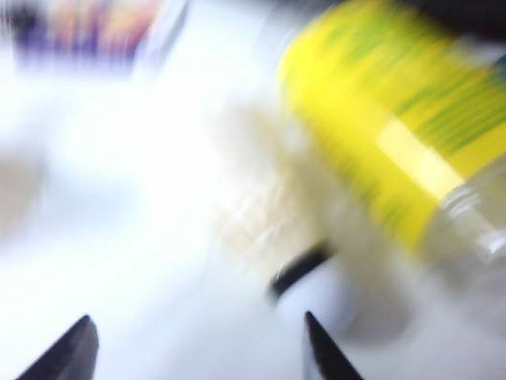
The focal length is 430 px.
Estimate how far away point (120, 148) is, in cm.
23.1
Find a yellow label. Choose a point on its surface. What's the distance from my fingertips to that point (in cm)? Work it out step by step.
Where the fingertips would meet: at (202, 318), depth ≈ 9.6 cm
Yellow label: at (406, 118), depth ≈ 13.2 cm
Forward = object depth − fingertip depth = 13.2 − 9.6 = 3.6 cm
Right of the fingertips ≈ 5.9 cm
Down from the fingertips ≈ -4.7 cm
Distance = √(forward² + right² + down²) = √(3.6² + 5.9² + (-4.7)²) = 8.4 cm
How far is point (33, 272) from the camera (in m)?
0.191
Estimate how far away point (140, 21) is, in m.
0.307
